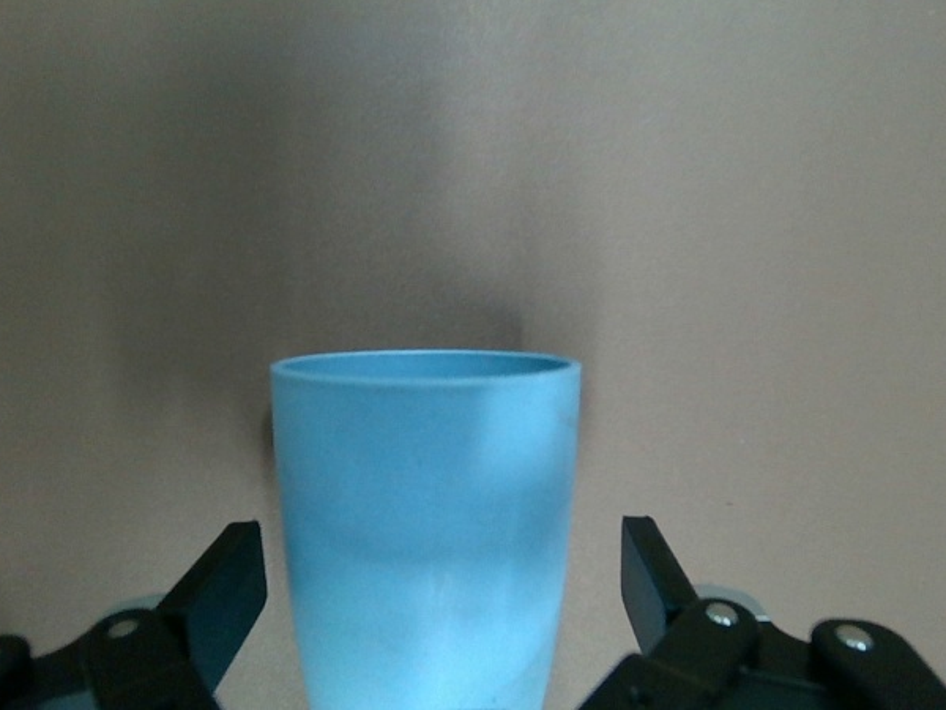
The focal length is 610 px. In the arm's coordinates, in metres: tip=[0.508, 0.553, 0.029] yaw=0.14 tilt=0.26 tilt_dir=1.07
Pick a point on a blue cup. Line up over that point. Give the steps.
Blue cup: at (426, 461)
Spot straight below the gripper: (444, 556)
Offset right in the picture ≈ -0.006 m
Offset up in the picture ≈ 0.027 m
Picture right, in the arm's axes = (cos(yaw), sin(yaw)) = (cos(0.14), sin(0.14)) = (0.990, 0.140)
Picture up, in the arm's axes = (-sin(yaw), cos(yaw)) = (-0.140, 0.990)
Move = offset right × picture right + offset up × picture up = -0.006 × (0.990, 0.140) + 0.027 × (-0.140, 0.990) = (-0.010, 0.026) m
Goal = tip + move = (0.508, 0.553) + (-0.010, 0.026) = (0.498, 0.579) m
Length of the move = √((-0.010)² + 0.026²) = 0.028 m
Lined up to begin with (within 0.02 m)? 0.028 ≥ 0.02, so no
